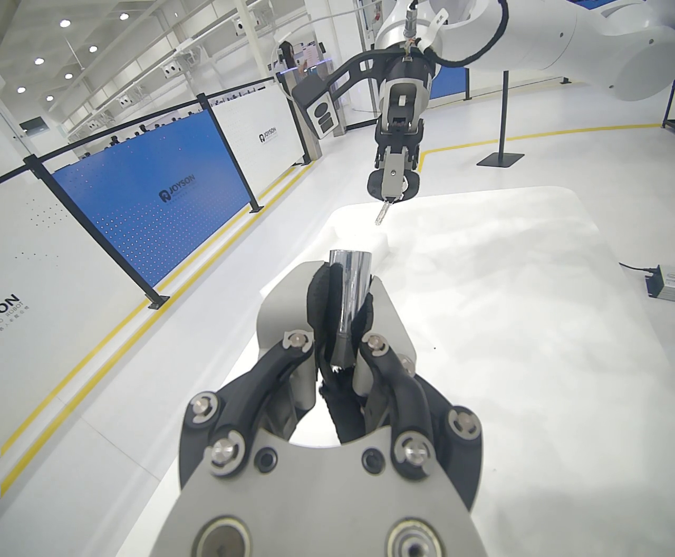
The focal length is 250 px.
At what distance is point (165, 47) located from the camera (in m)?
4.178

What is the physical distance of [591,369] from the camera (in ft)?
0.912

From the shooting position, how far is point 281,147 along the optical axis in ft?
10.939

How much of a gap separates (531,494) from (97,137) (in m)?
2.485

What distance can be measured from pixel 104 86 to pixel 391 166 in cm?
668.2

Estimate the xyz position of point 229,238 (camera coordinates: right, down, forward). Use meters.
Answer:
(-0.945, -0.446, 2.534)

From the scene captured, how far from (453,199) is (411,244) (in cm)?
21.3

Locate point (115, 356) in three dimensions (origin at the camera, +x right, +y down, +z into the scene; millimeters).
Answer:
(-1394, 493, 1634)

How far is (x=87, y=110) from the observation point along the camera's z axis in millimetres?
4277

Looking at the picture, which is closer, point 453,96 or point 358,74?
point 358,74

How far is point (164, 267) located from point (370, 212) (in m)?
1.978

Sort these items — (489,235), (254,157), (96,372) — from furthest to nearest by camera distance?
(254,157), (96,372), (489,235)

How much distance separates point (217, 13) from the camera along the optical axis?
414.9 cm

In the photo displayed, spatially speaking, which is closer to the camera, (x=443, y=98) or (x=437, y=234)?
(x=437, y=234)

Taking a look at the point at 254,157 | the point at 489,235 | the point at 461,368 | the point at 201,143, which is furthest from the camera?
the point at 254,157

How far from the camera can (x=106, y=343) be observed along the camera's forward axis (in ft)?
5.878

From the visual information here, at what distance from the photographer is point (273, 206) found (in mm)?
2903

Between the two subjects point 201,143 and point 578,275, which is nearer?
point 578,275

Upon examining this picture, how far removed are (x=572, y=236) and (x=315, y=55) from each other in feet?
18.020

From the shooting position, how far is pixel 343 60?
403.8 cm

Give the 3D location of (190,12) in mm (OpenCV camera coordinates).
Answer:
(-2306, -4719, 3974)

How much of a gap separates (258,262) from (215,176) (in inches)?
44.25

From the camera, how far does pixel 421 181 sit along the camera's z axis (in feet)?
7.388
